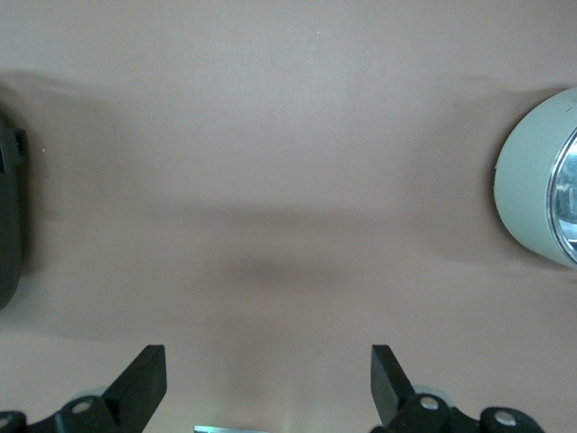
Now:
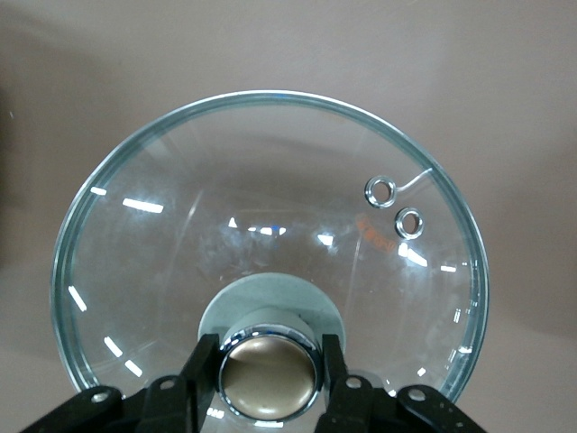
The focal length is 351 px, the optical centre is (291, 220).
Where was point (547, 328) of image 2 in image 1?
[472, 257]
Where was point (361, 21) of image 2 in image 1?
[287, 48]
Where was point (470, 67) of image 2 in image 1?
[369, 68]
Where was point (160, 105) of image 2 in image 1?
[151, 127]
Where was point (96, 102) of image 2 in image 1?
[104, 132]
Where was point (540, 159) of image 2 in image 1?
[435, 127]
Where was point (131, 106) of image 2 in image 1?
[131, 131]
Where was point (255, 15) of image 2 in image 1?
[212, 54]
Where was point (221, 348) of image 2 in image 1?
moved
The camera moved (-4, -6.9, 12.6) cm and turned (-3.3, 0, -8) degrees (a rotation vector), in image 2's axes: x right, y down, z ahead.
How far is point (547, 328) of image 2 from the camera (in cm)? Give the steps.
In image 1: (472, 257)
Lens distortion: small
Corrected for the turn = (472, 257) rotated by (3.3, 0, 8) degrees = (465, 261)
Disparity in x = 465 - 547 = -82 px
Pixels from centre = 465 - 291 = 174 px
Depth = (focal length · move right - pixels from centre · move ahead) / disparity = (351 · (-4) - 174 · 12.6) / (-82) = (-1404 - 2192.4) / (-82) = -3596.4 / (-82) = 43.9 cm
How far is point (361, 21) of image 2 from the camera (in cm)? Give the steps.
In image 1: (287, 48)
Lens distortion: small
Corrected for the turn = (287, 48) rotated by (3.3, 0, 8) degrees = (313, 23)
Disparity in x = 313 - 361 = -48 px
Pixels from centre = 313 - 291 = 22 px
Depth = (focal length · move right - pixels from centre · move ahead) / disparity = (351 · (-4) - 22 · 12.6) / (-48) = (-1404 - 277.2) / (-48) = -1681.2 / (-48) = 35.0 cm
